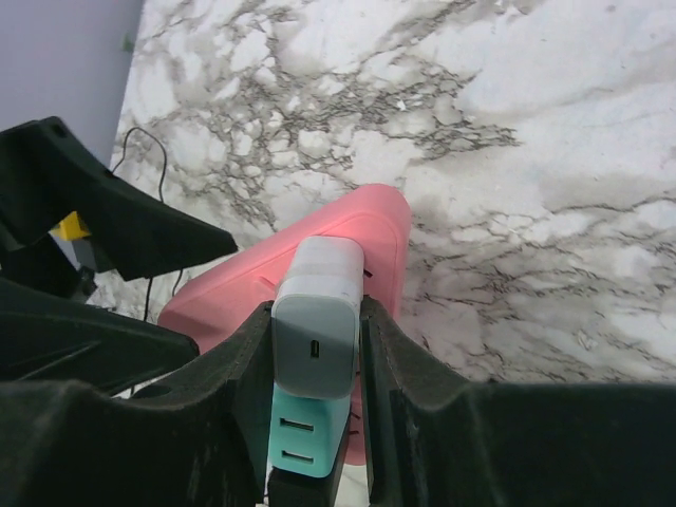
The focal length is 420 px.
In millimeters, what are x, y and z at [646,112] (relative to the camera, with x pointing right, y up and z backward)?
(155, 73, -207)

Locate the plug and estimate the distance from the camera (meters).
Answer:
(317,306), 0.124 meters

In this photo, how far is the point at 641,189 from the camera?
20.6 centimetres

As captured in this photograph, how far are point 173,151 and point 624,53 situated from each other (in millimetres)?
436

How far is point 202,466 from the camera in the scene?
0.07 metres

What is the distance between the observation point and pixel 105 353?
6.28 inches

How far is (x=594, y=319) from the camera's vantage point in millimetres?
213

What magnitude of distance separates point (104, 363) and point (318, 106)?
0.856 ft

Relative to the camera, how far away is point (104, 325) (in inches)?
6.07

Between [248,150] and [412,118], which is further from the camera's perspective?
[248,150]

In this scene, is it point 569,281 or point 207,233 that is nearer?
point 569,281

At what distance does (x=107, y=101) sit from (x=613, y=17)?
2.109 ft

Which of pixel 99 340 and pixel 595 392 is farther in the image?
pixel 99 340

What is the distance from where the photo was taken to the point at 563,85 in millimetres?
232

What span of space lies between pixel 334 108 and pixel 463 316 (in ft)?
0.64

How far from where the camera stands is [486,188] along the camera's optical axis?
0.25 metres

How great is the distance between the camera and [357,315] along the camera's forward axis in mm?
125

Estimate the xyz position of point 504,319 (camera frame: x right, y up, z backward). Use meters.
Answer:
(0.095, -0.037, -0.240)
